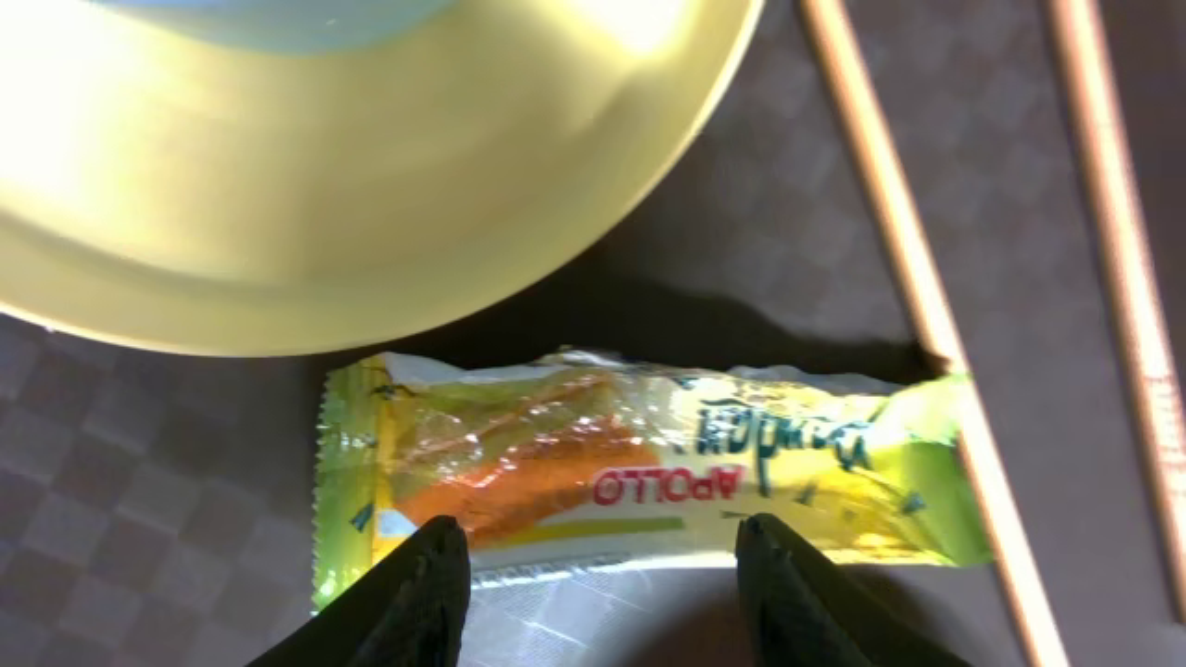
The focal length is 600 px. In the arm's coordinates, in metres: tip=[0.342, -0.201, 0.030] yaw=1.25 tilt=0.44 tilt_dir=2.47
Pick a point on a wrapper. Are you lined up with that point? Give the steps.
Wrapper: at (595, 460)
Going straight down, the gripper lands at: (569, 491)
Offset right in the picture ≈ 0.005 m
Offset up in the picture ≈ 0.006 m
Picture right, in the arm's axes = (cos(yaw), sin(yaw)) = (cos(1.25), sin(1.25)) = (0.315, 0.949)
Picture up, in the arm's axes = (-sin(yaw), cos(yaw)) = (-0.949, 0.315)
Move = offset right * picture right + offset up * picture up = 0.005 * (0.315, 0.949) + 0.006 * (-0.949, 0.315) = (-0.004, 0.007) m
Goal = tip + move = (0.342, -0.201) + (-0.004, 0.007) = (0.338, -0.194) m
Distance to move = sqrt((-0.004)^2 + 0.007^2) = 0.008 m
Lined up (within 0.02 m)? 0.008 < 0.02, so yes
